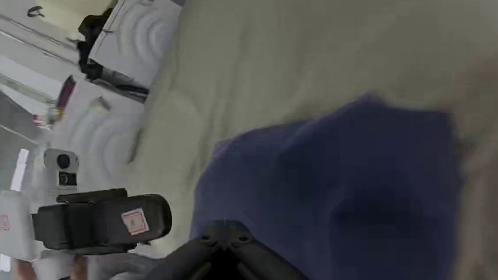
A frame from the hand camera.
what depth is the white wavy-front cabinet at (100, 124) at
42 inches
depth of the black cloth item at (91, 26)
44 inches
